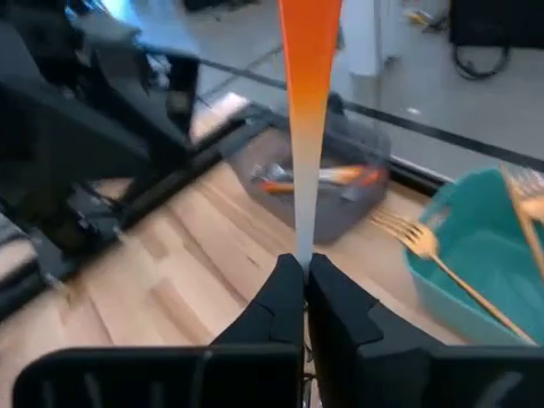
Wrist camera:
Point [60, 70] vs point [401, 103]: is the first one farther from the camera?
a. Yes b. No
=> b
i need the depth for point [218, 297]
a. 0.43m b. 0.79m
=> a
Which is the far one, point [260, 66] or point [486, 81]?
a. point [260, 66] b. point [486, 81]
=> a
Looking at this photo, what's the depth of point [406, 279]?
a. 0.18m b. 0.26m c. 0.38m
=> c
What distance is point [482, 166] from the camera at?
a. 2.27m b. 1.55m c. 3.33m
=> b
